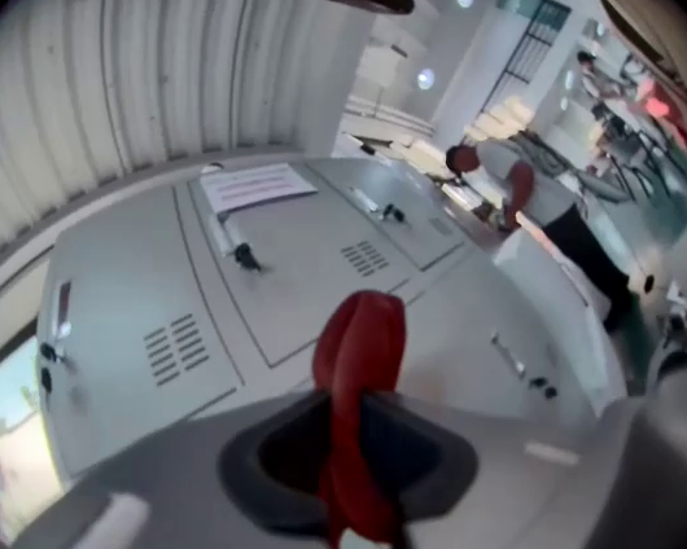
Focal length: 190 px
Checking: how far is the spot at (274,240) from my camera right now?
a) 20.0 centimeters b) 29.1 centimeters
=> b
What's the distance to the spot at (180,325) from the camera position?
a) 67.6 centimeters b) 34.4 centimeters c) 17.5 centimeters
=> c
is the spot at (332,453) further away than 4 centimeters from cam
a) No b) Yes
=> b
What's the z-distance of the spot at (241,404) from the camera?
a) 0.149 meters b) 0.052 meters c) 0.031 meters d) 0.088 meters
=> a
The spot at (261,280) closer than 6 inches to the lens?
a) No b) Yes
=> a
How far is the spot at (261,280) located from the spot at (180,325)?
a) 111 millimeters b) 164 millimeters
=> a
